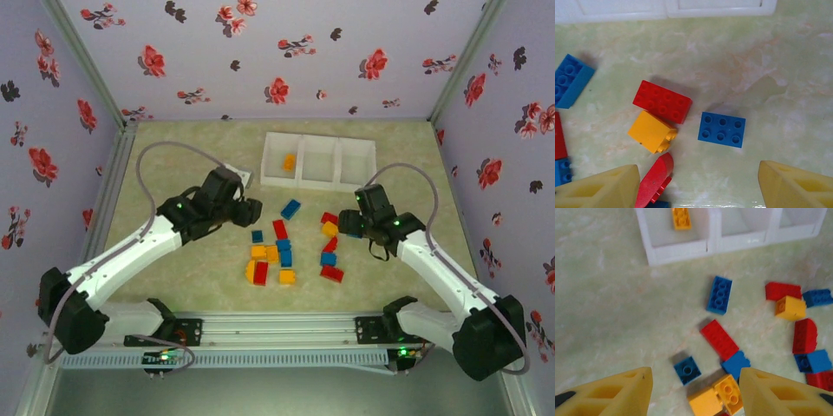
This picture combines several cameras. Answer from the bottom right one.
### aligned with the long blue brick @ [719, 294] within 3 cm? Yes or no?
no

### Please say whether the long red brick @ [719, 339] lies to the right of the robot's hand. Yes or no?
yes

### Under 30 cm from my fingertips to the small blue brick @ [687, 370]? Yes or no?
yes

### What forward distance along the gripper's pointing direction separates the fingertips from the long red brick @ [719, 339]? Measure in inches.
6.0

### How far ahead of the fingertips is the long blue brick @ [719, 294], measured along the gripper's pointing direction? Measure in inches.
8.4

